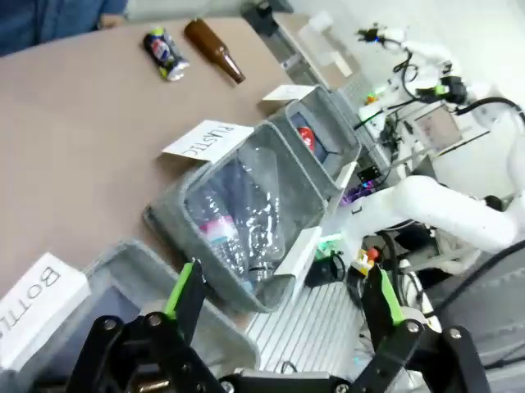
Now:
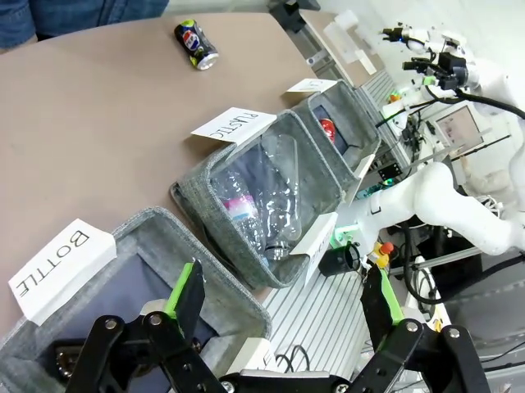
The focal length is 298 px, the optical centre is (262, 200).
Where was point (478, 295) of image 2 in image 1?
[464, 291]
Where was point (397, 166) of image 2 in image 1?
[376, 168]
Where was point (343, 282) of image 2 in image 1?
[328, 293]
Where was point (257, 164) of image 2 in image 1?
[234, 178]
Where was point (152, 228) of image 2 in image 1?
[126, 260]
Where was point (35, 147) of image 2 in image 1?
out of view
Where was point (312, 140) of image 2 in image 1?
[291, 152]
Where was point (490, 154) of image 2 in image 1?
[470, 150]
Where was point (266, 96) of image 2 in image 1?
[241, 105]
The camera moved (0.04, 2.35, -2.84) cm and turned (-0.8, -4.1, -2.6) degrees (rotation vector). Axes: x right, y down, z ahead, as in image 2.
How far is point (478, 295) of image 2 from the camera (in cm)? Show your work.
In image 1: (464, 291)
Lens distortion: too large to triangulate
Depth ≈ 219.0 cm
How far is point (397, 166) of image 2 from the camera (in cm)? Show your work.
In image 1: (376, 168)
Lens distortion: too large to triangulate
Depth ≈ 185.9 cm
